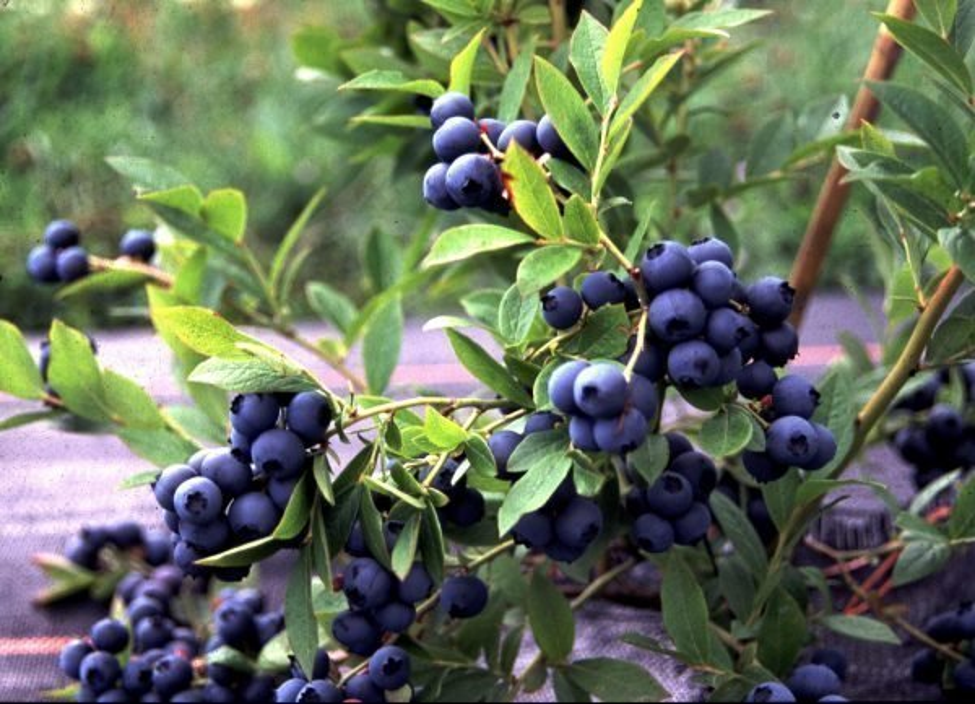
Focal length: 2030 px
Input: Set the gripper width for the blueberry at 676,316: how wide is it, in centimeters?
Output: 1.6
Input: From the camera, how far is the blueberry at 676,316, in centimeters?
Output: 55.1
Input: how long the cluster of blueberries at 241,478 is, in centimeters?
Output: 6.1
